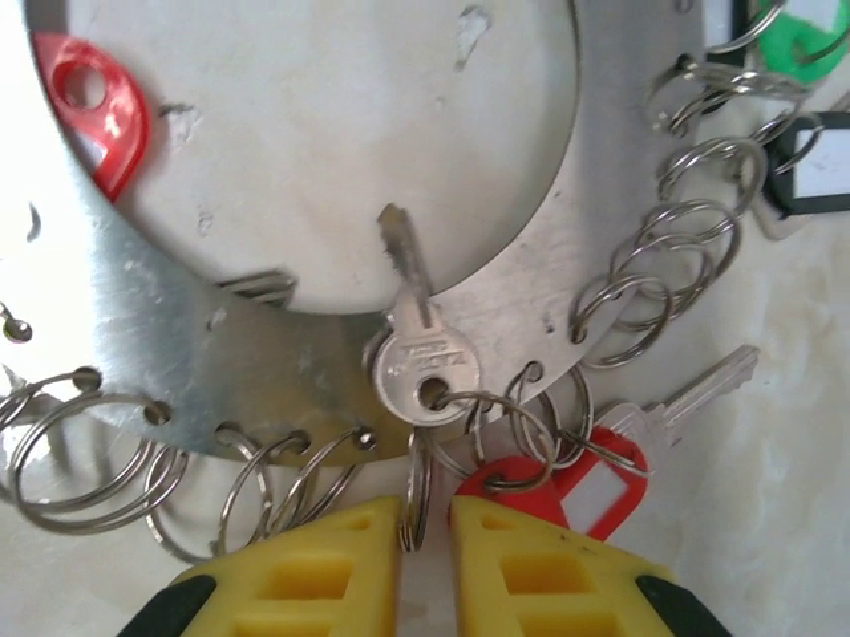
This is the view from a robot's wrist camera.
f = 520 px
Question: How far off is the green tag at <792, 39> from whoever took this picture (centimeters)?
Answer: 10.9

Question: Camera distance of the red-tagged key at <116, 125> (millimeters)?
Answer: 79

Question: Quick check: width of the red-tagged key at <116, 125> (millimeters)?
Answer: 12

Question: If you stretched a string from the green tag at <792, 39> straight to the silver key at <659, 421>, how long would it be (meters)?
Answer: 0.086

